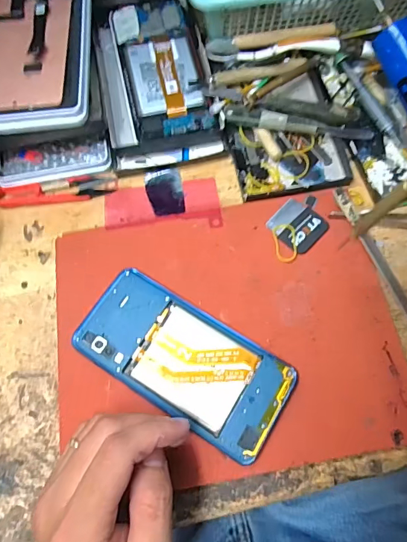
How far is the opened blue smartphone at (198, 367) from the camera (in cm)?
30.2
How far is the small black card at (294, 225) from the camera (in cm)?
34.4
